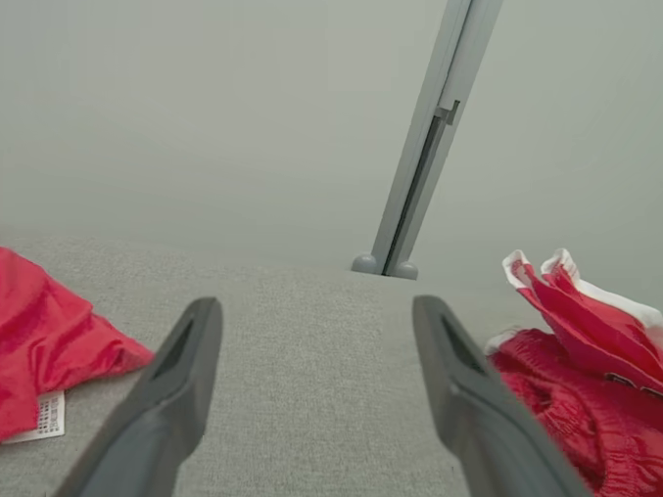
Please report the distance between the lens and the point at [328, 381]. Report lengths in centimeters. roughly 28.4 cm
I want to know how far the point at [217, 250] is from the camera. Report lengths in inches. roughly 29.4 in
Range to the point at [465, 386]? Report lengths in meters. roughly 0.077 m
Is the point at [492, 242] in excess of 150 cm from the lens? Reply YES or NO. NO
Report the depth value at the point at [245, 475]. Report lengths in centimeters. roughly 21.3 cm
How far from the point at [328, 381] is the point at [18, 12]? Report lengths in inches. roughly 23.7 in
